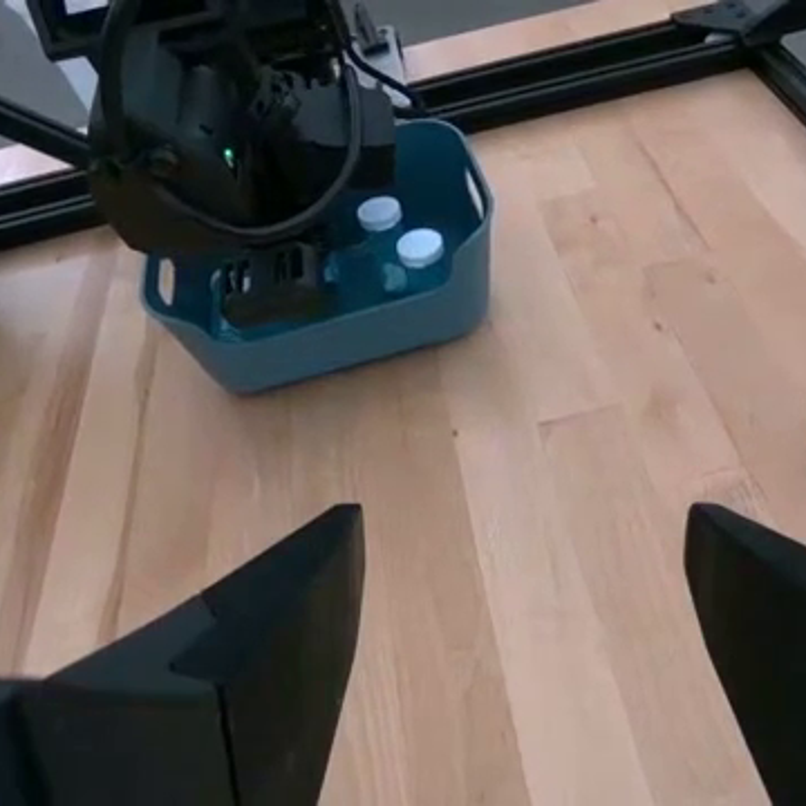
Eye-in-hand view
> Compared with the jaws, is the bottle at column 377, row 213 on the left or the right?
Left
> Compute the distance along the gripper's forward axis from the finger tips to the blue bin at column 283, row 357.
30.2 cm
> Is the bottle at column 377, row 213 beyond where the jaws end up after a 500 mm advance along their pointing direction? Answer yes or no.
No
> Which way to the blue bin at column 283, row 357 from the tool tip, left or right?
Left
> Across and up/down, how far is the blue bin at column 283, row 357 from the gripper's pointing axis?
10.8 cm to the left, then 6.3 cm down
